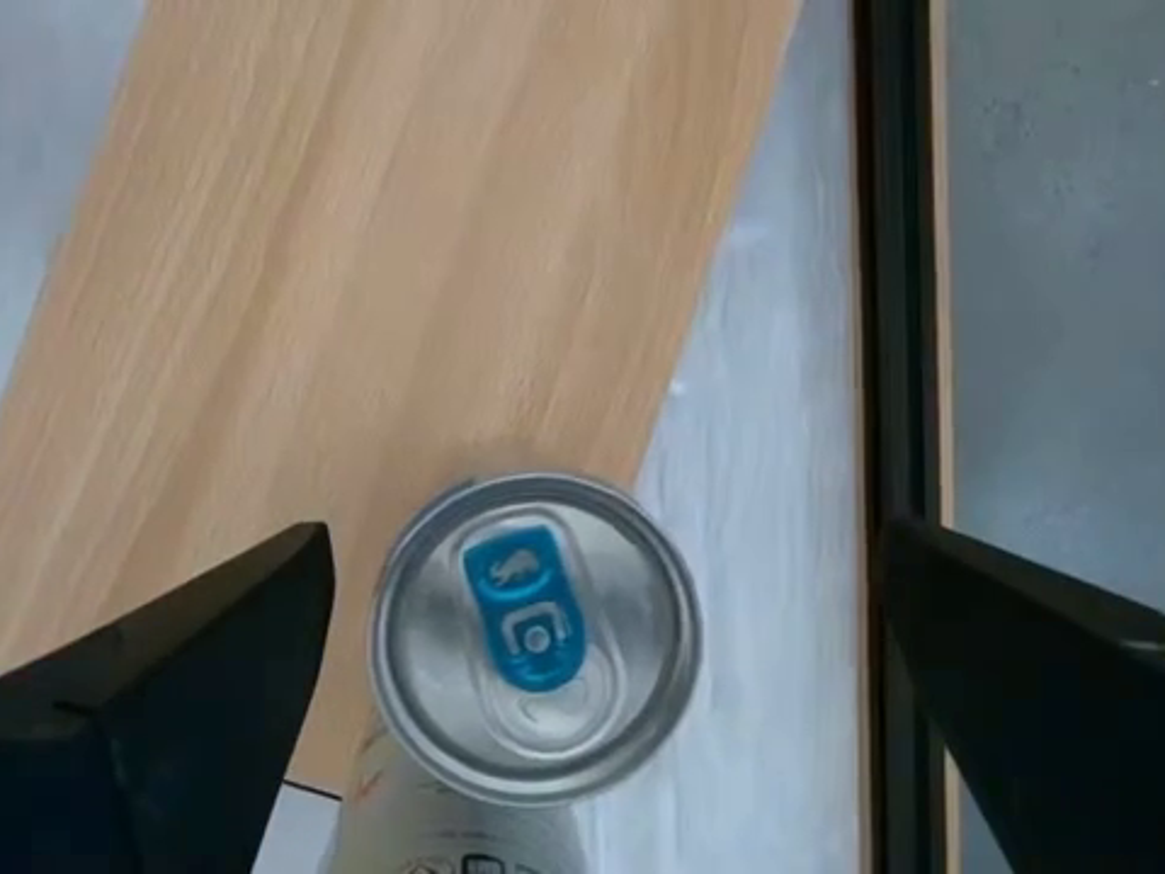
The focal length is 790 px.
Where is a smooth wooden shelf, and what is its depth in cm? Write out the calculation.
Location: (367, 290)
Edges: (70, 227), (650, 437)
Apparent size = √((650 - 70)² + (437 - 227)²) = 617 px
Physical size ≈ 19.3 cm
Depth = focal length × physical size / apparent size = 790 × 19.3 / 617 = 24.7 cm
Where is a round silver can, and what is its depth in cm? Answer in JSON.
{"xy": [535, 637], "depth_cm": 12.0}
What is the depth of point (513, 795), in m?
0.12
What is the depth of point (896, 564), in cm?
10.3
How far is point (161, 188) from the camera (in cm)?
24.4
